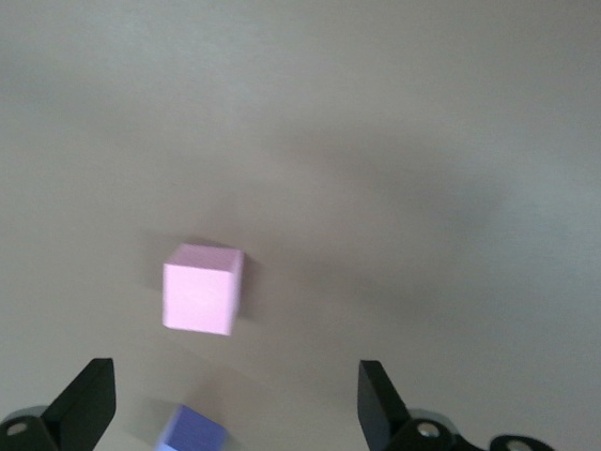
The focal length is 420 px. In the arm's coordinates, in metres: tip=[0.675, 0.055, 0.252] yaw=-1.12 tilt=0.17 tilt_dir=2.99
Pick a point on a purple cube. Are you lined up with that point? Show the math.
Purple cube: at (188, 448)
Where the gripper would land: (277, 230)
Offset right in the picture: about -0.095 m
Offset up in the picture: about -0.228 m
Picture right, in the arm's axes = (cos(yaw), sin(yaw)) = (cos(-1.12), sin(-1.12)) = (0.436, -0.900)
Picture up, in the arm's axes = (-sin(yaw), cos(yaw)) = (0.900, 0.436)
Move = offset right * picture right + offset up * picture up = -0.095 * (0.436, -0.900) + (-0.228) * (0.900, 0.436) = (-0.247, -0.014) m
Target = tip + move = (0.675, 0.055) + (-0.247, -0.014) = (0.428, 0.041) m
Length of the move = sqrt((-0.247)^2 + (-0.014)^2) = 0.247 m
Lined up (within 0.02 m)? 0.247 >= 0.02, so no
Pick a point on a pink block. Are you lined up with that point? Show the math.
Pink block: at (202, 275)
Where the gripper would land: (277, 230)
Offset right in the picture: about -0.063 m
Offset up in the picture: about -0.027 m
Picture right, in the arm's axes = (cos(yaw), sin(yaw)) = (cos(-1.12), sin(-1.12)) = (0.436, -0.900)
Picture up, in the arm's axes = (-sin(yaw), cos(yaw)) = (0.900, 0.436)
Move = offset right * picture right + offset up * picture up = -0.063 * (0.436, -0.900) + (-0.027) * (0.900, 0.436) = (-0.052, 0.045) m
Target = tip + move = (0.675, 0.055) + (-0.052, 0.045) = (0.623, 0.100) m
Length of the move = sqrt((-0.052)^2 + 0.045^2) = 0.069 m
Lined up (within 0.02 m)? 0.069 >= 0.02, so no
